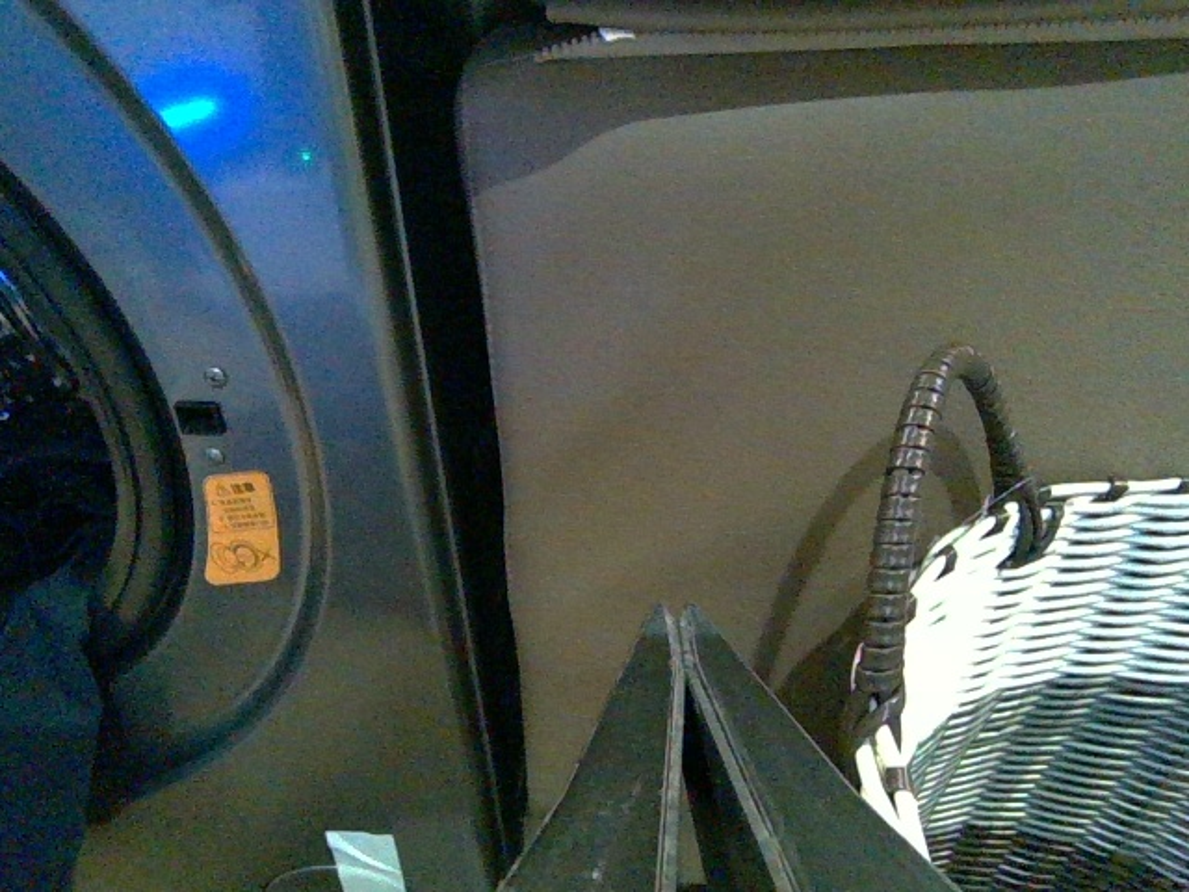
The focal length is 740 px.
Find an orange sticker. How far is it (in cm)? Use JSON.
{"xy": [238, 526], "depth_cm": 34.4}
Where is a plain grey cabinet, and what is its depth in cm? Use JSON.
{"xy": [745, 335], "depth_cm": 29.8}
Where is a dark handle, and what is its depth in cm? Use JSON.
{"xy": [914, 500], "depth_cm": 20.6}
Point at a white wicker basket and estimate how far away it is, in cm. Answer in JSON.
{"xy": [1059, 651], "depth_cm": 37.1}
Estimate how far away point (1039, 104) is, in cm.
25.3
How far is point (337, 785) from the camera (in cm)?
42.7
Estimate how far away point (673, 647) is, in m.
0.088
